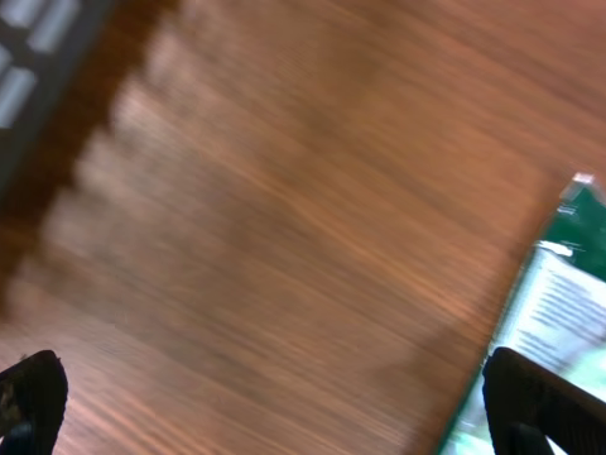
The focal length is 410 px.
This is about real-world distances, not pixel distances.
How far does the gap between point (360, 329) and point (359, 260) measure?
36 mm

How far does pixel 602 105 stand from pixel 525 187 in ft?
0.22

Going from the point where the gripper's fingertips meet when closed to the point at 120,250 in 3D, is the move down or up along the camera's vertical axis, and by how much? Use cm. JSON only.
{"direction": "up", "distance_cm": 2.2}

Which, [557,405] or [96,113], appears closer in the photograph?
[557,405]

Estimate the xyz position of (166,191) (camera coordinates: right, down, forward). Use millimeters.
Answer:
(-73, -19, 214)

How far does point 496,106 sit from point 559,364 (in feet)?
0.47

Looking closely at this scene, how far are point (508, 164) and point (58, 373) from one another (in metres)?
0.23

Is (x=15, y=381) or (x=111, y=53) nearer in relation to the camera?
(x=15, y=381)

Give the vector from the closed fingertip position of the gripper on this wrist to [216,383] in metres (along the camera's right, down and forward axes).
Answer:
(-0.039, 0.047, 0.116)

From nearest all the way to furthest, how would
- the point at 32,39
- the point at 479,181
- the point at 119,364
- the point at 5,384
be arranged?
the point at 5,384 < the point at 32,39 < the point at 119,364 < the point at 479,181

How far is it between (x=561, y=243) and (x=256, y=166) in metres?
0.17

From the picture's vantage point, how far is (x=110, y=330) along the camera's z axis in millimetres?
207

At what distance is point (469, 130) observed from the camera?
235 millimetres

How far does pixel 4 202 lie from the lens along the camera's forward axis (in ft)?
0.67

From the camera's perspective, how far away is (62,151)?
20.9cm

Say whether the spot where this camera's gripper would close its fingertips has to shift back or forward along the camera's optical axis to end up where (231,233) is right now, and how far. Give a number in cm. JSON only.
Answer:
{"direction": "forward", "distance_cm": 12.1}

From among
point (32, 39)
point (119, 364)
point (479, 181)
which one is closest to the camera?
point (32, 39)

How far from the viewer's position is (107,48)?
0.21 meters

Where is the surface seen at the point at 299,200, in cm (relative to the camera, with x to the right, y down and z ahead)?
(-0.2, -1.5, 22.1)

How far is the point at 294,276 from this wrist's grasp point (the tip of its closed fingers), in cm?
12.4

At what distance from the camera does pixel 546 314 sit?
0.22 meters

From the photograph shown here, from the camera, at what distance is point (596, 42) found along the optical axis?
0.810 ft

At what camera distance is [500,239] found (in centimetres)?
23.2

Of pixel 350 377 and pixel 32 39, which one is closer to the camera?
pixel 32 39

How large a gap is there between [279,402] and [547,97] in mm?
226

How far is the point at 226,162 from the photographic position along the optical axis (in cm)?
21.8

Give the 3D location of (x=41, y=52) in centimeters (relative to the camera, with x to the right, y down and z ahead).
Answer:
(-12.2, -8.2, 18.2)
